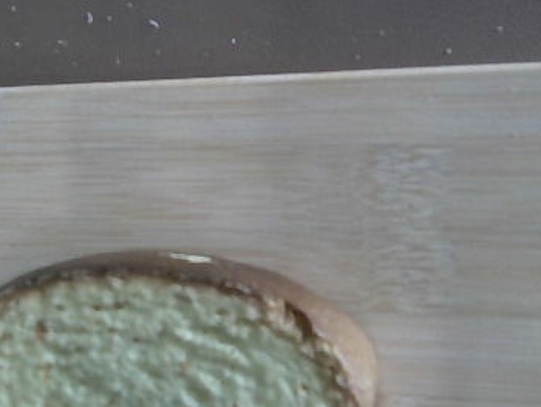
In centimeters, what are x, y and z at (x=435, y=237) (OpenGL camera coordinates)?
(3.7, -0.8, -16.2)

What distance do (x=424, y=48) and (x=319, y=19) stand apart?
2.7 cm

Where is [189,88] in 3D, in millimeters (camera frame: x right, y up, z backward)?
(-20, 28, -173)

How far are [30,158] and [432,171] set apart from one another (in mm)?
100

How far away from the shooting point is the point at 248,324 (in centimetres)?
14.9

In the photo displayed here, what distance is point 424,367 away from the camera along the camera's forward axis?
16.4 cm

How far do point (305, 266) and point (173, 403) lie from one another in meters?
0.043

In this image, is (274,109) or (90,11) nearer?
(274,109)

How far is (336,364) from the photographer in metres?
0.146

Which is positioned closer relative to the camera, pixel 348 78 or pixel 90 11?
pixel 348 78

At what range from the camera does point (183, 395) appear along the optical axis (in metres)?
0.151

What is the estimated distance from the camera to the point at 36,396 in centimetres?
15.9

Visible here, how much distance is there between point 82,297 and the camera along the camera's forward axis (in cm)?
15.7

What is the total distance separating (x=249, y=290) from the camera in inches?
5.90

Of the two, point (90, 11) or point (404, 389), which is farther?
point (90, 11)

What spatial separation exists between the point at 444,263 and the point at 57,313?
3.43 inches

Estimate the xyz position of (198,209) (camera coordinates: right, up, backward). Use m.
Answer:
(-0.018, -0.002, -0.174)

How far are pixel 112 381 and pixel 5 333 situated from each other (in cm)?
2.8

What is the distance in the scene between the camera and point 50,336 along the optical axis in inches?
6.23

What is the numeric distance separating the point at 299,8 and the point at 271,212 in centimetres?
5.4

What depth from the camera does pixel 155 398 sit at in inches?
5.99
